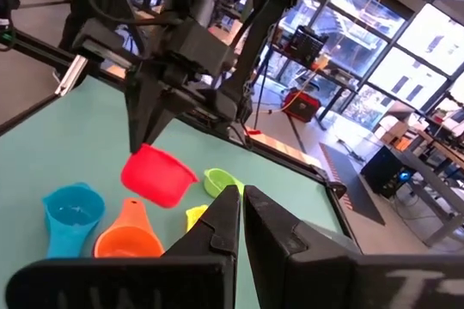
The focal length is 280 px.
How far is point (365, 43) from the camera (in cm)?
420.2
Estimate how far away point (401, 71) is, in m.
4.342
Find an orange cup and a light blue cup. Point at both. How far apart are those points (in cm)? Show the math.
Orange cup: at (129, 240), depth: about 35.6 cm
Light blue cup: at (73, 205), depth: about 39.2 cm
Difference in the image plane: about 9.9 cm
Depth difference = 39.2 - 35.6 = 3.6 cm
Straight-line distance = sqrt(difference in the image plane^2 + depth difference^2) = sqrt(9.9^2 + 3.6^2) = 10.5 cm
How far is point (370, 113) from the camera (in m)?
4.627
